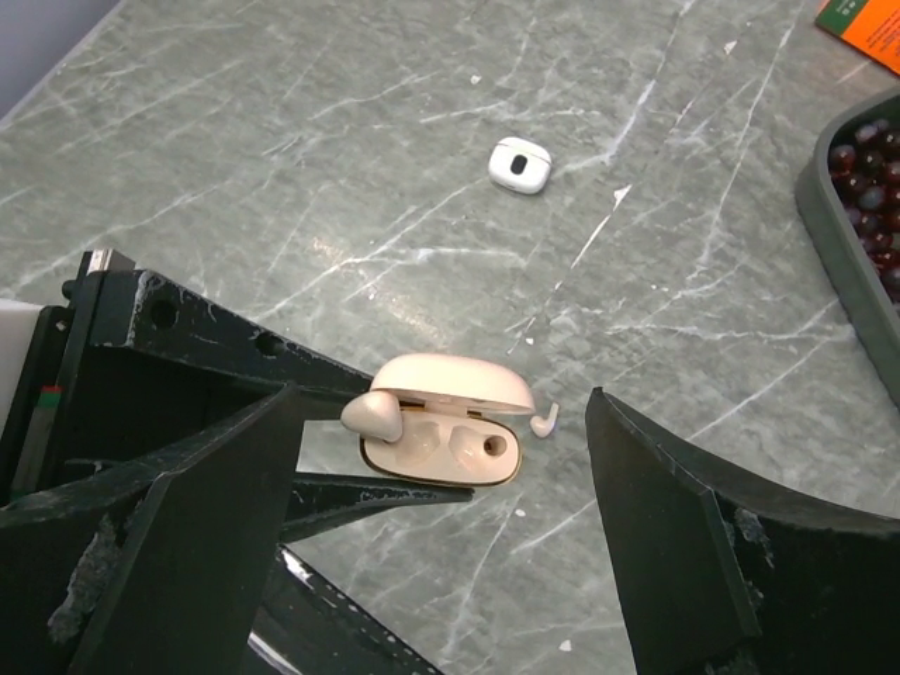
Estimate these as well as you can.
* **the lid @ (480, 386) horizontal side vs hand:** Right
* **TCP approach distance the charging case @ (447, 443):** 0.3 in
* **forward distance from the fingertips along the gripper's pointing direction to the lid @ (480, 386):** 0.6 in
